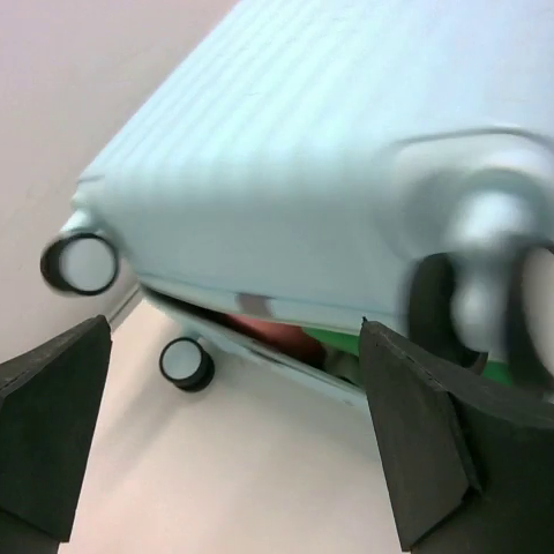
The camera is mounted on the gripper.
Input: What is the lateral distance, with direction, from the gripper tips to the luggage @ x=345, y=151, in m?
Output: right by 0.051m
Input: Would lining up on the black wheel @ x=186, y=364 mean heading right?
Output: no
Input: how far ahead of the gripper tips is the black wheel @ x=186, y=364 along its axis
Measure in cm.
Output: about 17.9cm
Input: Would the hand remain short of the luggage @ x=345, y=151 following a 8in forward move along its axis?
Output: no
